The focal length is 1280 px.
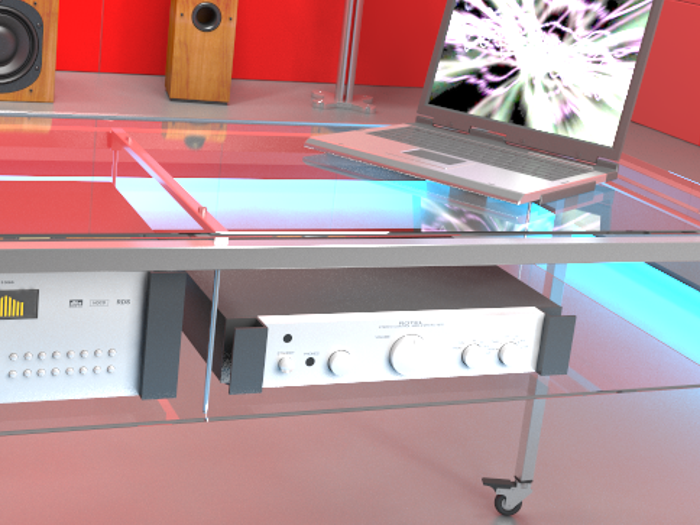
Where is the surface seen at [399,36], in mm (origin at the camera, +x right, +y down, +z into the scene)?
(203, -917, 5178)

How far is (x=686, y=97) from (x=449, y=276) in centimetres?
334

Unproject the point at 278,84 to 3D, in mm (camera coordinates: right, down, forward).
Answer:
(-277, -691, 4964)

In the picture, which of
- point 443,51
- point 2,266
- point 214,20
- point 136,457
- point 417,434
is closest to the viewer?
point 2,266

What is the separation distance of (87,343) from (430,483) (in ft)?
3.80

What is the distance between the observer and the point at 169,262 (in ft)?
4.27

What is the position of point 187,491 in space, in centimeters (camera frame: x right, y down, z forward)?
(-28, 40, 225)

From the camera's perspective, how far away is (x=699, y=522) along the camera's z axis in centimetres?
234

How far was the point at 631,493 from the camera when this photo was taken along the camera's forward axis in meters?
2.42

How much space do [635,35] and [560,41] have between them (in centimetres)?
11

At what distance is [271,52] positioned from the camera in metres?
4.99

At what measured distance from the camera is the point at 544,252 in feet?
4.84

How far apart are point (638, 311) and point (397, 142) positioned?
1915 mm

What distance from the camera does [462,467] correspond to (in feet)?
8.04

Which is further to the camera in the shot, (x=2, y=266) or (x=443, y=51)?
(x=443, y=51)

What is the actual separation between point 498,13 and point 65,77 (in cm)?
300

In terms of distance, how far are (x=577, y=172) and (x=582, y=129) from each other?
0.10 metres

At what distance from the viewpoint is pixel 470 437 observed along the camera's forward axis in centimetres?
259

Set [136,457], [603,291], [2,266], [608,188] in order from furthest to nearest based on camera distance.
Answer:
1. [603,291]
2. [136,457]
3. [608,188]
4. [2,266]

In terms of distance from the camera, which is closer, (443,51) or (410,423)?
(443,51)

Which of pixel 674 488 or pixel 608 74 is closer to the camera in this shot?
pixel 608 74

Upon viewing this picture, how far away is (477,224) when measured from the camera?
1.46 meters

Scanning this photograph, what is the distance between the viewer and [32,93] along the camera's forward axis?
13.4ft
